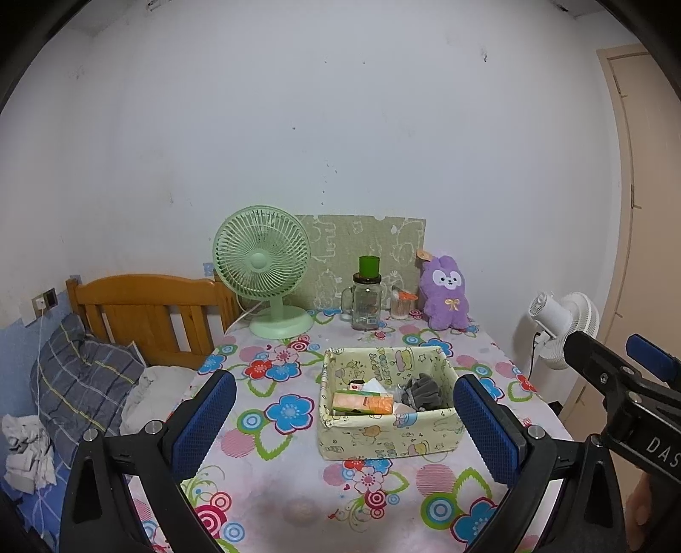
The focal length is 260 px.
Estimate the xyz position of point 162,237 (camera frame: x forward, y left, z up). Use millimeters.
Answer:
(703, 598, 200)

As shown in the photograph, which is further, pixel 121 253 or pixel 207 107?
pixel 121 253

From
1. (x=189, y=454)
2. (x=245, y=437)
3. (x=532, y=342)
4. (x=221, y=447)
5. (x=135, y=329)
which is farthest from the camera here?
(x=532, y=342)

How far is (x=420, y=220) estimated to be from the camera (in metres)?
0.723

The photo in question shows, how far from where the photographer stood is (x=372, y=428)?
0.278 metres

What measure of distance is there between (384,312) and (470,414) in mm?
698

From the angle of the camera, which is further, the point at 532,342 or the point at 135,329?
the point at 532,342

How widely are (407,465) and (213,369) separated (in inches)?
16.74

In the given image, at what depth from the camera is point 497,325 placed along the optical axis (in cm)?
85.2

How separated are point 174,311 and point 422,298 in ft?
2.747

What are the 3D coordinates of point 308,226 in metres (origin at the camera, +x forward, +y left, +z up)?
(0.724, 0.099, 0.200)

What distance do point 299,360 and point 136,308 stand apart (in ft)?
2.360

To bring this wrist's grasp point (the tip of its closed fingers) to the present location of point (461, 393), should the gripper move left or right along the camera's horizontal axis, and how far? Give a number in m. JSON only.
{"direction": "right", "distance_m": 0.052}

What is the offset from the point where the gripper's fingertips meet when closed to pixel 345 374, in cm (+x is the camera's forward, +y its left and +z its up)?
(29.5, -0.4, -9.5)

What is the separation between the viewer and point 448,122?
1.993ft

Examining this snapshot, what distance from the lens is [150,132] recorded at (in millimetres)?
566

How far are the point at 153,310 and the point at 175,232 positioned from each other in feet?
0.984

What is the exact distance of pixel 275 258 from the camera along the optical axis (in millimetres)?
522

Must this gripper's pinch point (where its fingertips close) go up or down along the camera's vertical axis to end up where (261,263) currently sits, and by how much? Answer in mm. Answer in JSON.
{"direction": "up", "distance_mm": 104}

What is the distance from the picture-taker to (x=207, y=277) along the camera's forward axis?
0.751m

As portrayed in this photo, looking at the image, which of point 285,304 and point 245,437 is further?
point 285,304

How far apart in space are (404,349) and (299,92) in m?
0.723

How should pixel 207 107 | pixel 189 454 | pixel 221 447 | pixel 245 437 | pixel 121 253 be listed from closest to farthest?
pixel 189 454
pixel 221 447
pixel 245 437
pixel 207 107
pixel 121 253

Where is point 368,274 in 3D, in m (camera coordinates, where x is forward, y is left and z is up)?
(0.641, -0.062, 0.056)

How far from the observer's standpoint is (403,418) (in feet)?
0.906

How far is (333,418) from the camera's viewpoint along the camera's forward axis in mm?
274

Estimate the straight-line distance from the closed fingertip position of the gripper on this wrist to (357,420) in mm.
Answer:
178
